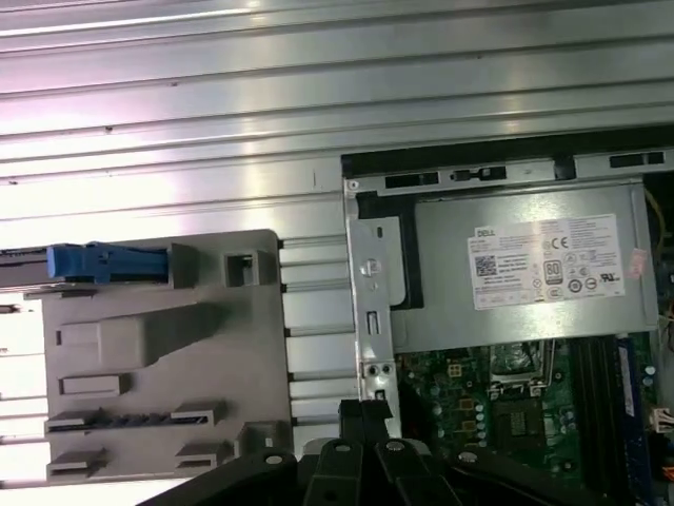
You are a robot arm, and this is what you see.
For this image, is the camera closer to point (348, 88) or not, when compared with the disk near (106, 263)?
Nope.
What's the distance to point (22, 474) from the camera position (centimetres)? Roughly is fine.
Somewhere near 38 centimetres.
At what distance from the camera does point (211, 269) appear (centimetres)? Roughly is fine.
37 centimetres, roughly.
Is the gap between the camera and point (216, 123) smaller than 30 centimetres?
Nope.
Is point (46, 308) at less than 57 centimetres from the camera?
Yep.
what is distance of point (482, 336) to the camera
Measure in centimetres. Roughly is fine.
Roughly 21 centimetres from the viewpoint.
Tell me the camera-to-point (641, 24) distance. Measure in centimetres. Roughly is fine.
It's 38 centimetres away.
